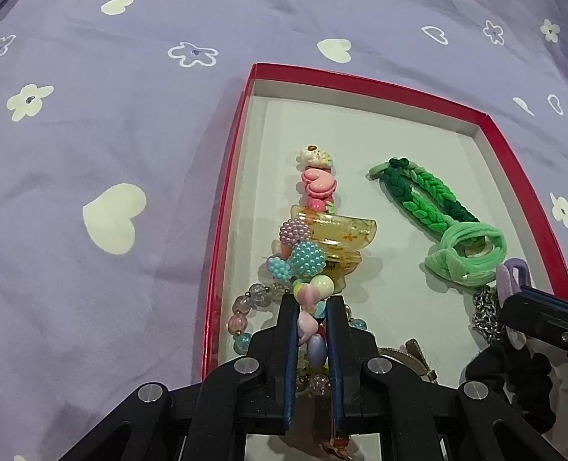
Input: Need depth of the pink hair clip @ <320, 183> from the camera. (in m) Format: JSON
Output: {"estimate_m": 0.173}
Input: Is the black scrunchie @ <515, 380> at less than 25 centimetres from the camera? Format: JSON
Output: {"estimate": true}
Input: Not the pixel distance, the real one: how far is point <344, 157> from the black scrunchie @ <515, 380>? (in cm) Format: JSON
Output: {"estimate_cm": 17.2}
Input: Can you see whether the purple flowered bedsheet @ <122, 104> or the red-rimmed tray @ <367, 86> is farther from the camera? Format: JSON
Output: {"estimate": "red-rimmed tray"}
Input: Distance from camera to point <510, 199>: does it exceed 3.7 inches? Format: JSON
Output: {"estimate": true}
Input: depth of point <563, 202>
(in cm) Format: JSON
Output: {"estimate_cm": 23.1}
